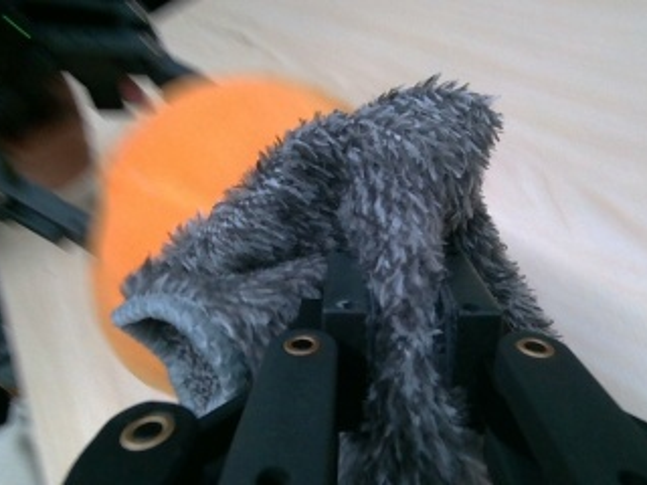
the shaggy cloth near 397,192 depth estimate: 8 centimetres
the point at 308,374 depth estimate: 6 centimetres
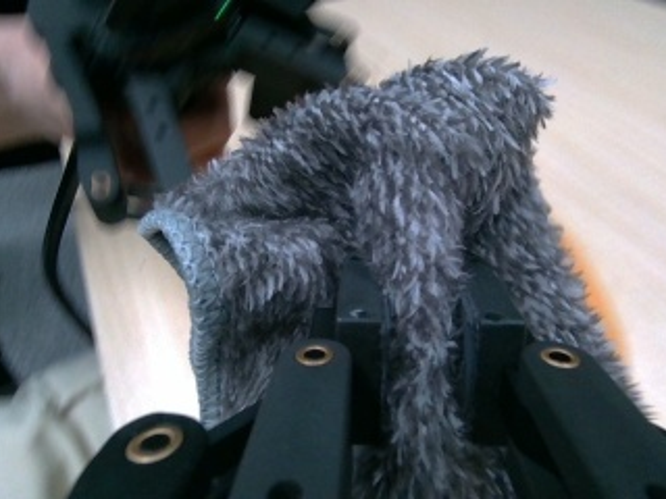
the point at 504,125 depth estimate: 9 centimetres
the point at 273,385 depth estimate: 6 centimetres
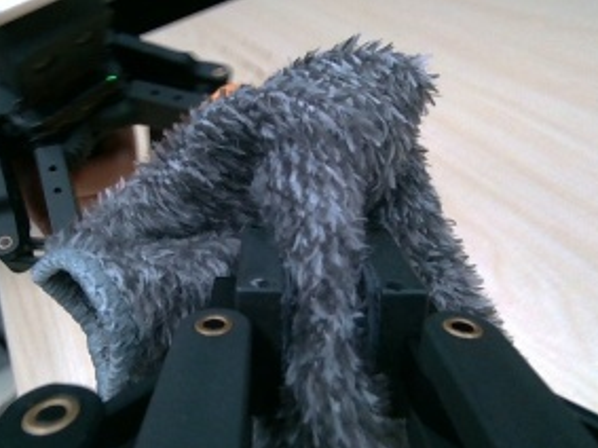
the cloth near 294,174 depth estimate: 8 centimetres
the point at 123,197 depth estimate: 9 centimetres
